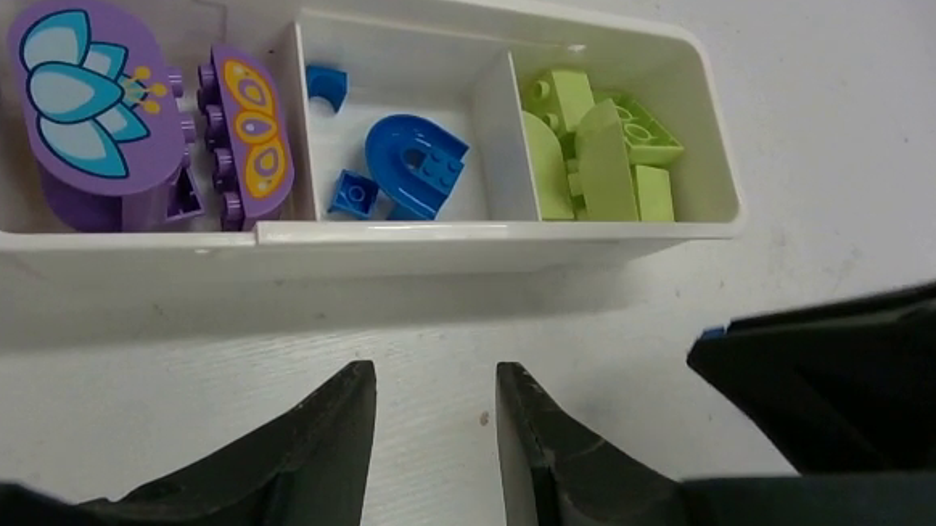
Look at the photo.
<question>Determine how far the end effector tips are from the tiny blue brick @ 356,193. (in inches) No need to be exact. Format: JSON</question>
<answer>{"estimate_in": 5}</answer>
<question>What's the approach-axis offset to the white tray @ 438,52 from the fingertips? (in inches) No need to be exact. Format: JSON</question>
<answer>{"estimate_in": 6}</answer>
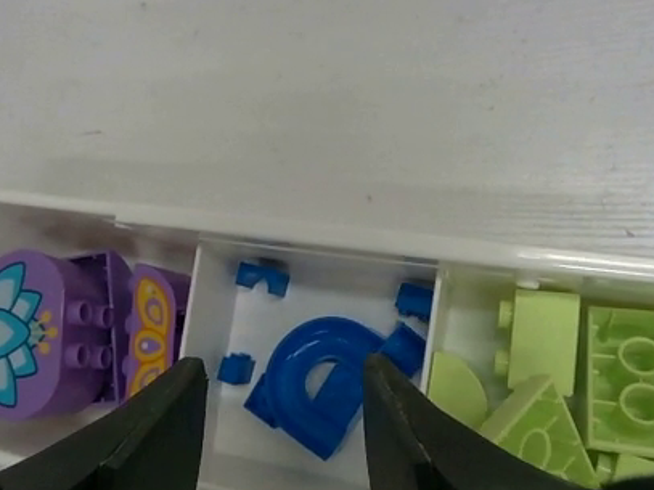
<question>Determine how far the end effector tips are from the purple lego @ 50,343. (in inches) No need to be exact. Format: JSON</question>
<answer>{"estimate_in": 5}</answer>
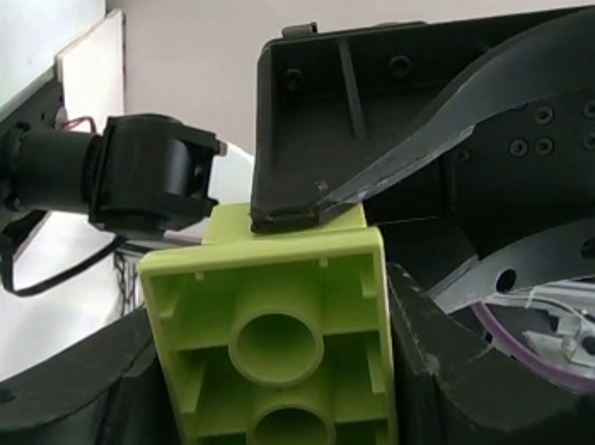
<question>Determine how far the end effector tips are from the yellow-green plastic brick @ 271,331. (in inches) No need to be exact. Format: JSON</question>
<answer>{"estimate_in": 2}</answer>
